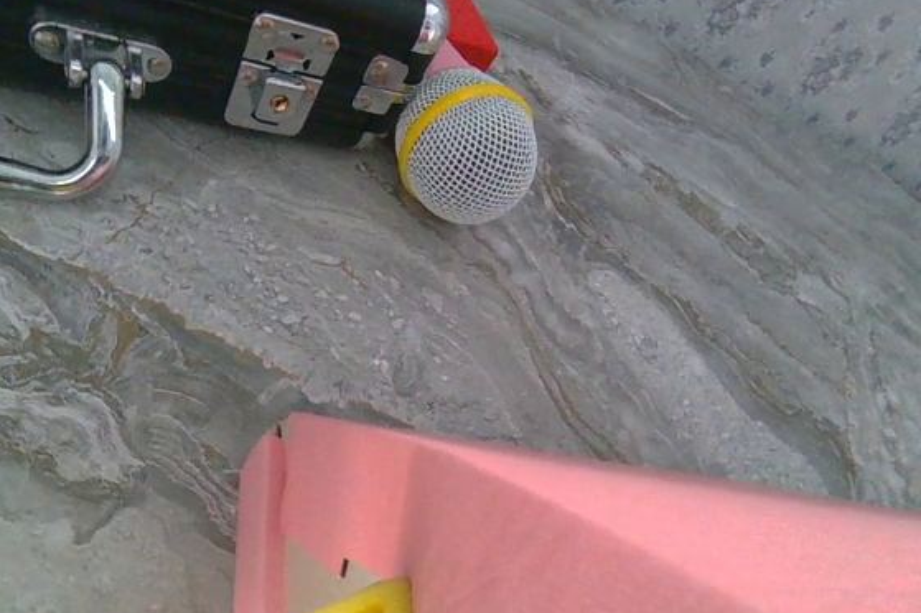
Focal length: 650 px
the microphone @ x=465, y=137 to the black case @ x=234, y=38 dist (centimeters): 8
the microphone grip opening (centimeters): 5
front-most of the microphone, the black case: black case
